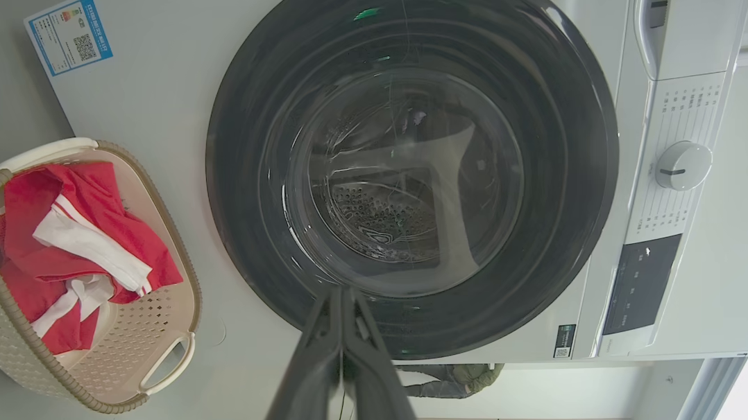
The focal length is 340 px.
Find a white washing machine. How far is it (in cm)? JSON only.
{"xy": [178, 88], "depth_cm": 31.8}
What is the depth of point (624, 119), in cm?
28.6
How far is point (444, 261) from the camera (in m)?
0.39
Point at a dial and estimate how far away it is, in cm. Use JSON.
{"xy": [681, 165], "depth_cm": 29.5}
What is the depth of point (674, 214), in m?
0.33
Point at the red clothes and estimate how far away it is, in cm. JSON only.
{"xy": [81, 232], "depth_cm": 29.6}
